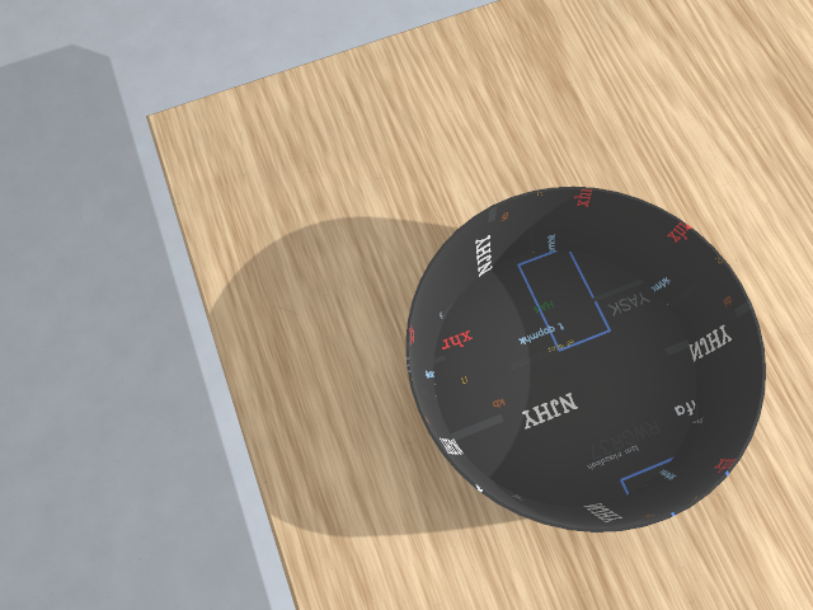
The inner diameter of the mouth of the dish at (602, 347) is 5.7 inches.
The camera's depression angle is 71°.
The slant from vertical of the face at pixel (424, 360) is 18°.
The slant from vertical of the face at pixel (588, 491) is 90°.
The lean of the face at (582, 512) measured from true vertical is 19°.
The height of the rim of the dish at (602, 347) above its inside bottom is 1.8 inches.
